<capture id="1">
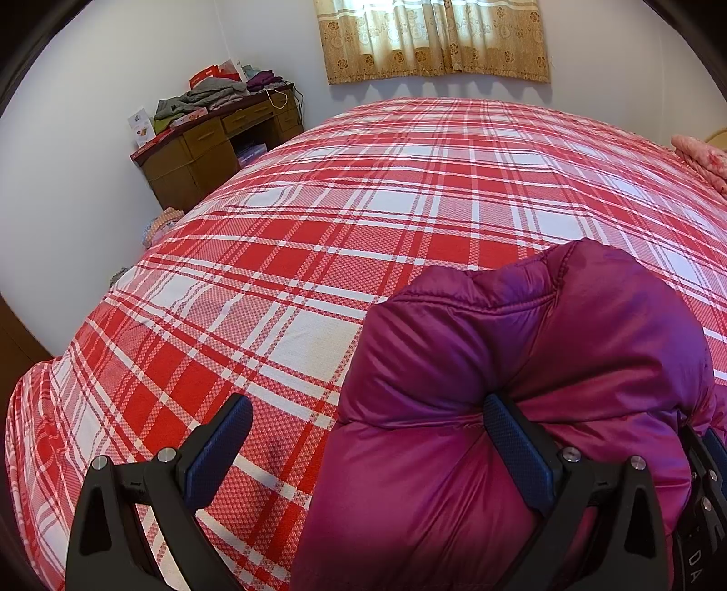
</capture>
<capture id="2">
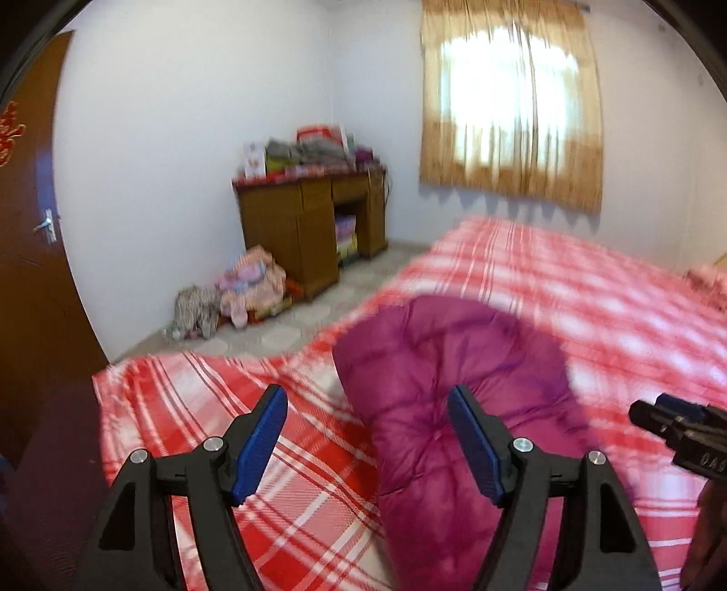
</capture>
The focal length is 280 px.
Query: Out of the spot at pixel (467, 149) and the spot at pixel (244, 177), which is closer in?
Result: the spot at pixel (244, 177)
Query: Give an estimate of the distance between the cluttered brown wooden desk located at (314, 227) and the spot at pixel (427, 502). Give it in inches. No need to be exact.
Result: 65 inches
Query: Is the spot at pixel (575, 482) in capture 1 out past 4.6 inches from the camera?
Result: no
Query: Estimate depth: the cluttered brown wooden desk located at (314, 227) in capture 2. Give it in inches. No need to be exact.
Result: 64 inches
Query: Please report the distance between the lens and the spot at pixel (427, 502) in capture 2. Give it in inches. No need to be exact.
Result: 6 inches
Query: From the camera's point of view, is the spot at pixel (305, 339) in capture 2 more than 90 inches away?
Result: no
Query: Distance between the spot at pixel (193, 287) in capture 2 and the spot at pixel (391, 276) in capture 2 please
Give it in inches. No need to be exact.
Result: 55 inches
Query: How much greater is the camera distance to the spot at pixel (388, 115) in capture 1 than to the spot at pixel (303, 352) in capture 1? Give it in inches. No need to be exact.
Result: 18 inches
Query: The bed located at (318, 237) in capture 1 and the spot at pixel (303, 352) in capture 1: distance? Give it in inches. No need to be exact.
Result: 5 inches
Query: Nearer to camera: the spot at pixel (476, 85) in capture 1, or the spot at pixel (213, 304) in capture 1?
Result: the spot at pixel (213, 304) in capture 1
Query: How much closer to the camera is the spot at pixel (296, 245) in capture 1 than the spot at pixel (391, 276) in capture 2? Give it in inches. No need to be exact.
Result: 73 inches
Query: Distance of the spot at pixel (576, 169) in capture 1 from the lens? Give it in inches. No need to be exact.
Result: 11 inches
